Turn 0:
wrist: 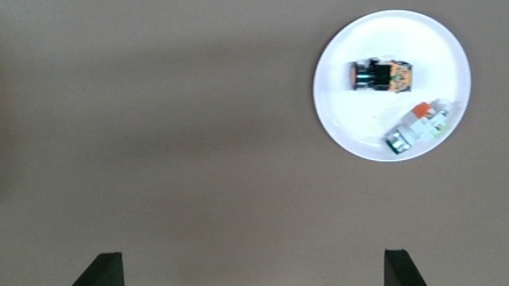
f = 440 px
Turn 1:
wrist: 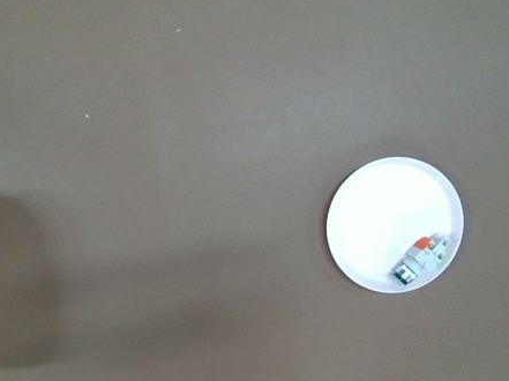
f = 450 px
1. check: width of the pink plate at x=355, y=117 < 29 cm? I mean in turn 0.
Yes.
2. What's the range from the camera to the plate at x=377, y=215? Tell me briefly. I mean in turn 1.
It's roughly 61.5 cm from the lens.
